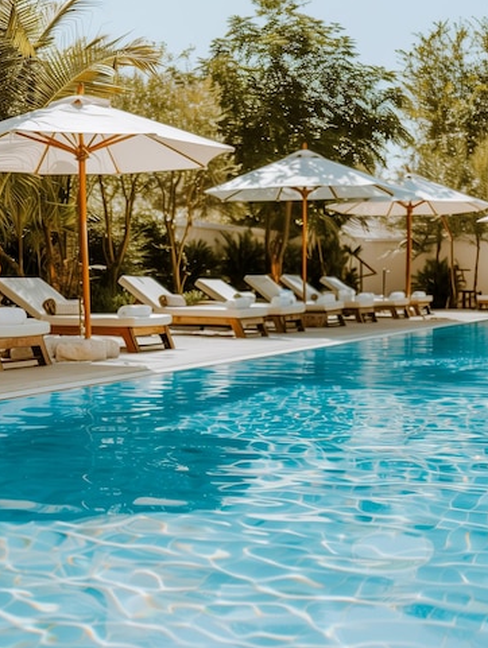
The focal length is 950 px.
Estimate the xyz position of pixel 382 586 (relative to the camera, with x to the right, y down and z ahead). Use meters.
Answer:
(0.51, 0.97, 3.53)

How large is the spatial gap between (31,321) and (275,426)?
444 cm

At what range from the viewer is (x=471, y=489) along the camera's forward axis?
197 inches

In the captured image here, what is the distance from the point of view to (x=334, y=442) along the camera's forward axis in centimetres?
635

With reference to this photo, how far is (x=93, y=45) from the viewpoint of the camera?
1353 centimetres

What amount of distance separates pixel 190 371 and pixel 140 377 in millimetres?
833

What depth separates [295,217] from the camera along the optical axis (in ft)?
79.3

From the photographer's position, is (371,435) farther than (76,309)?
No

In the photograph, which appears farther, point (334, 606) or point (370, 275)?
point (370, 275)

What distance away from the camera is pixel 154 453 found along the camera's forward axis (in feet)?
19.6

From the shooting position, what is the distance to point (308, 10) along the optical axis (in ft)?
79.8

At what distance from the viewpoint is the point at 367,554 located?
3919 mm

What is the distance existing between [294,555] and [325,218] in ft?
66.4

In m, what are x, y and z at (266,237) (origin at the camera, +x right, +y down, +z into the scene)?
(0.56, -2.16, 23.92)

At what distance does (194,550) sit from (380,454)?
2239 millimetres

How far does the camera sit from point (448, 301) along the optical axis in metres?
26.7

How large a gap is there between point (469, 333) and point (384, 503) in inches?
493

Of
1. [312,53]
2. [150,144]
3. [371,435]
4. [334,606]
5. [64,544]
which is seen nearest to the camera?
[334,606]

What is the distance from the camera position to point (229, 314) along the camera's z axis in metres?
14.6

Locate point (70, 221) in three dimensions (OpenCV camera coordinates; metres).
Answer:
(-3.04, -1.80, 16.74)

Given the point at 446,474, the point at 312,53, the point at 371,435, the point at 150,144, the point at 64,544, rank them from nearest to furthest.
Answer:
the point at 64,544
the point at 446,474
the point at 371,435
the point at 150,144
the point at 312,53

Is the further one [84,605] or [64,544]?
[64,544]

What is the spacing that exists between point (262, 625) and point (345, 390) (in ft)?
19.3
